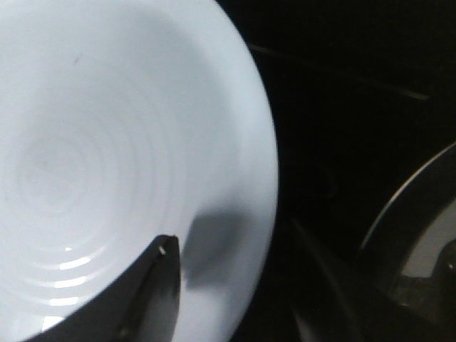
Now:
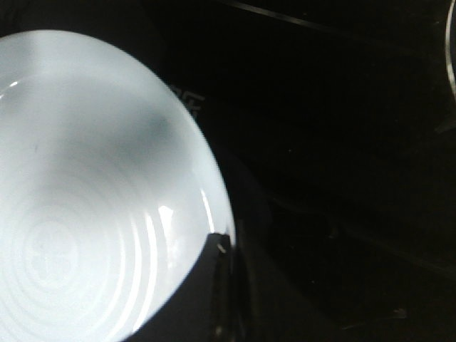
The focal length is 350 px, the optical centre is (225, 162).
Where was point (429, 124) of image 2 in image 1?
out of view
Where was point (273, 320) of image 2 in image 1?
on the gripper
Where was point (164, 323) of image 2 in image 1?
on the gripper
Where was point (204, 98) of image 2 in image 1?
out of view
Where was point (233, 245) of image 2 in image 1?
on the gripper
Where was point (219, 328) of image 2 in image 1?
on the gripper
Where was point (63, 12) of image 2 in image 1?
out of view
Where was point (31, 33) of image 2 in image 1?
out of view
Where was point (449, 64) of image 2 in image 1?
out of view
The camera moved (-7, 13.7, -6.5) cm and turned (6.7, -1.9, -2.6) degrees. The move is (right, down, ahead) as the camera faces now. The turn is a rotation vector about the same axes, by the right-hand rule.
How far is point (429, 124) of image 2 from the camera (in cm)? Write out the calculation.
Match in image 1: out of view, so can't triangulate
Depth ≈ 17.3 cm
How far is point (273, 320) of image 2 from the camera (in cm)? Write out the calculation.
Match in image 1: it moves with the camera, so can't triangulate
Depth ≈ 6.7 cm
